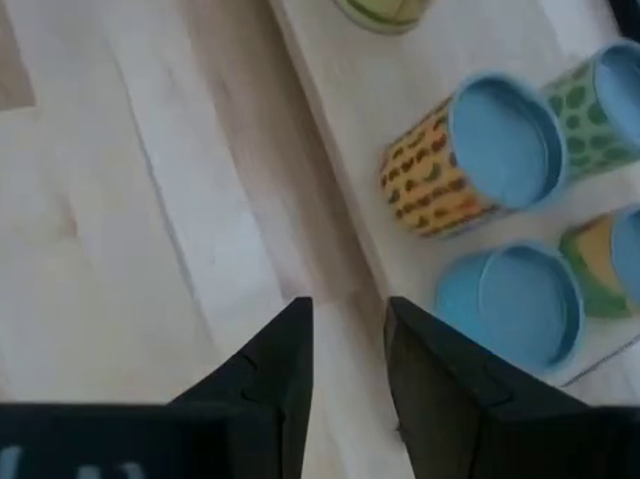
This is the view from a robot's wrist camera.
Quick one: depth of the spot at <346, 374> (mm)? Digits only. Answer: 254
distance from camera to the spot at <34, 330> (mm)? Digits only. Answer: 201
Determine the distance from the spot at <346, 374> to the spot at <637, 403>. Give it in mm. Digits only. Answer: 238
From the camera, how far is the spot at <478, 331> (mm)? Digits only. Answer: 212
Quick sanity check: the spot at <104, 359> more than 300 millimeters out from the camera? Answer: no
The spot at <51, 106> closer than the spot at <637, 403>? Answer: yes
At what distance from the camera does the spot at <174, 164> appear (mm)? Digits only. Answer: 246
